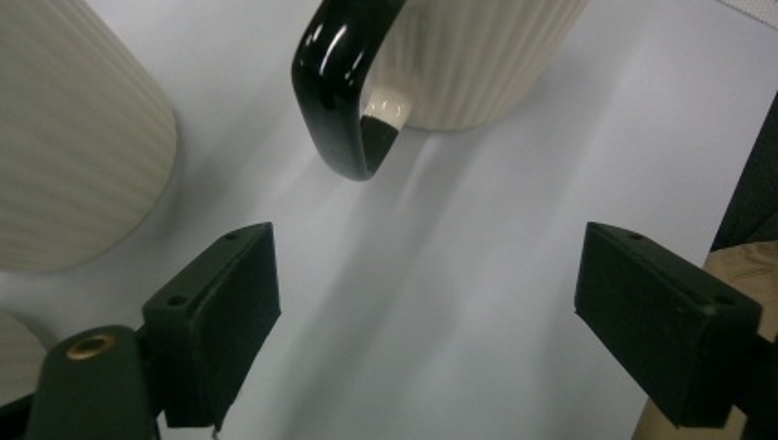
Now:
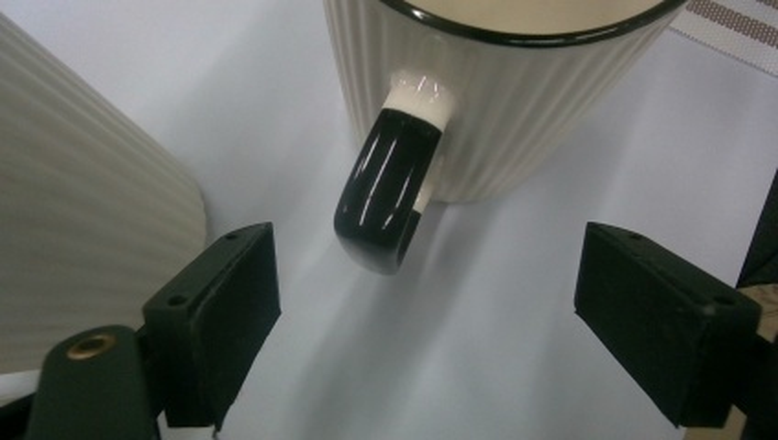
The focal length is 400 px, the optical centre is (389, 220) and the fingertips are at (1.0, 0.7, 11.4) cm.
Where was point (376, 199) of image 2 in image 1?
[334, 57]
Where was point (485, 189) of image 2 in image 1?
[466, 114]
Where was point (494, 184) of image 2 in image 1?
[475, 106]
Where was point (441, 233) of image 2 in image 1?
[421, 166]
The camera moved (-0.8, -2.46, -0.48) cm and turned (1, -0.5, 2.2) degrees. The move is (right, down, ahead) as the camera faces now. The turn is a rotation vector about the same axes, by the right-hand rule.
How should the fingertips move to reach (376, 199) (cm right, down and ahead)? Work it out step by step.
Same point in image 1: (334, 57)
Lens distortion: small
Corrected for the turn = (334, 57) rotated by (-1, 0.5, -2.2) degrees = (332, 67)
Shift in y = 67 - 199 = -132 px
Pixels from centre = 67 - 220 = -153 px
Depth = (focal length · move down - pixels from centre · move ahead) / shift = (400 · (-2.46) - (-153) · (-0.48)) / (-132) = (-984 - 73.44) / (-132) = -1057.44 / (-132) = 8.0 cm
Right of the camera = (x - centre x) · depth / focal length = (376 - 389) · 8.0 / 400 = -0.3 cm
Down from the camera = (y - centre y) · depth / focal length = (199 - 220) · 8.0 / 400 = -0.4 cm
From the fingertips = (right, down, depth) - fingertips = (-0.3, -0.4, 8.0) - (1.0, 0.7, 11.4) = (-1.3, -1.1, -3.4) cm
Between the fingers? no
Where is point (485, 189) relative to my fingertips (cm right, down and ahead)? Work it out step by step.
Same point in image 1: (466, 114)
Lens distortion: small
Corrected for the turn = (466, 114) rotated by (-1, 0.5, -2.2) degrees = (465, 118)
Shift in y = 118 - 189 = -71 px
Pixels from centre = 118 - 220 = -102 px
Depth = (focal length · move down - pixels from centre · move ahead) / shift = (400 · (-2.46) - (-102) · (-0.48)) / (-71) = (-984 - 48.96) / (-71) = -1032.96 / (-71) = 14.5 cm
Right of the camera = (x - centre x) · depth / focal length = (485 - 389) · 14.5 / 400 = 3.5 cm
Down from the camera = (y - centre y) · depth / focal length = (189 - 220) · 14.5 / 400 = -1.1 cm
From the fingertips = (right, down, depth) - fingertips = (3.5, -1.1, 14.5) - (1.0, 0.7, 11.4) = (2.5, -1.8, 3.1) cm
Between the fingers? no
